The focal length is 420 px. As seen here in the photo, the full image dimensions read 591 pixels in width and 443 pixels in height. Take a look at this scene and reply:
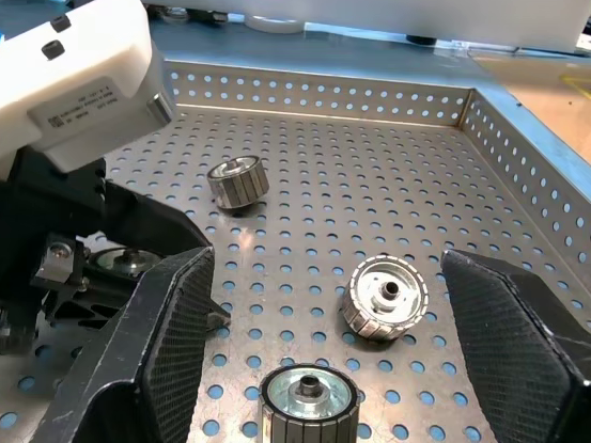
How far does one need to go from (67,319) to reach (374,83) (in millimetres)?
338

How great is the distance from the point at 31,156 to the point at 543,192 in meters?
0.306

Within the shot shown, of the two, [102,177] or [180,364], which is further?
[102,177]

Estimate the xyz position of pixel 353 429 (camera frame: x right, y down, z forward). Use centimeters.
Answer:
(2.0, 7.1, 14.2)

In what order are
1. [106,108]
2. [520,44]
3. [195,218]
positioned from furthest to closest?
1. [520,44]
2. [195,218]
3. [106,108]

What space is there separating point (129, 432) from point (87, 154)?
0.082m

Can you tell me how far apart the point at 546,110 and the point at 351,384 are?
45.0 cm

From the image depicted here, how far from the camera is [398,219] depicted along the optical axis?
27.7 cm

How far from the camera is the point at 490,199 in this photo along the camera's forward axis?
31.3 centimetres

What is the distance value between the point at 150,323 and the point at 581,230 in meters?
0.280

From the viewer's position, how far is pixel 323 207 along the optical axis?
0.918ft

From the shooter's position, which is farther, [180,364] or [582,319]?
[582,319]

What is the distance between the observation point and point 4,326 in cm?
13.6

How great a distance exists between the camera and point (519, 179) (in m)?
0.320

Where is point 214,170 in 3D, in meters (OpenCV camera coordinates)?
(-0.052, -0.033, 0.268)

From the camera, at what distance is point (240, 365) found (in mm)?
177

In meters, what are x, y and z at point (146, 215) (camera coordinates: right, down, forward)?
(-0.061, -0.002, 0.169)

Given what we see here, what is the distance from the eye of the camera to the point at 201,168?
302 mm

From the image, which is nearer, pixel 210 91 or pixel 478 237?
pixel 478 237

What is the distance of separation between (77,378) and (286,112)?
36.4 cm

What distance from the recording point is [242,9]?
62.3 centimetres

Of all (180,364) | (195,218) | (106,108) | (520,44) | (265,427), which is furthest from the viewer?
(520,44)

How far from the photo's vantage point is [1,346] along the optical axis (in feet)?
0.445
